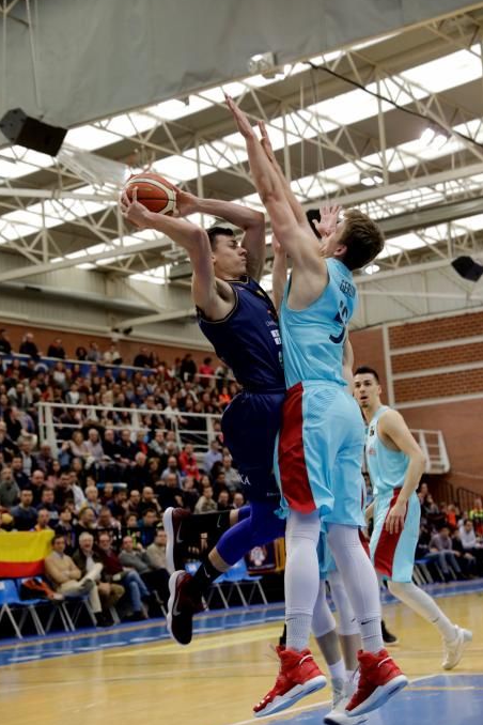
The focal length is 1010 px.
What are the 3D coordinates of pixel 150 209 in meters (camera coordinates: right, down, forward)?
(-0.44, -0.74, 4.82)

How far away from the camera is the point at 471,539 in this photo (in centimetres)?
2231

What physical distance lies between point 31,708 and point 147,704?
679mm

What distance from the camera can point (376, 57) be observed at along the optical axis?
18862 mm

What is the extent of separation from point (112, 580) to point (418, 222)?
1031cm

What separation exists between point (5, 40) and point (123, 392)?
12.7m

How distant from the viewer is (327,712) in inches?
183

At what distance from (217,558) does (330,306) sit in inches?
56.7

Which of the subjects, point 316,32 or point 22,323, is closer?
point 316,32

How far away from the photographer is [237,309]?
4.50 m

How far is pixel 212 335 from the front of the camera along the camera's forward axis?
452 cm

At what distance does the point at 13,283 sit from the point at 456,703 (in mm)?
23350

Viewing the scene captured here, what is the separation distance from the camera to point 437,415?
1192 inches

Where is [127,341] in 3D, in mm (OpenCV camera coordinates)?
(-3437, -630, 30378)

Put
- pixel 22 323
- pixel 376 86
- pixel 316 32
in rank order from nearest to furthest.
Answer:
1. pixel 316 32
2. pixel 376 86
3. pixel 22 323

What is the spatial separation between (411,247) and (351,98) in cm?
903

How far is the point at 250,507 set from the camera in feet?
15.7

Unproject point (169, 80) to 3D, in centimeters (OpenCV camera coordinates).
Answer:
(-63, -246, 876)

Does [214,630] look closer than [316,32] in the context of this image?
No

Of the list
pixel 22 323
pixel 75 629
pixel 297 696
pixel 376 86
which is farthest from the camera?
pixel 22 323

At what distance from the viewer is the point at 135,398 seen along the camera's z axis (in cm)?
2263

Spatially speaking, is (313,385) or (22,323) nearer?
(313,385)

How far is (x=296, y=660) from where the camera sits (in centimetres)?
390
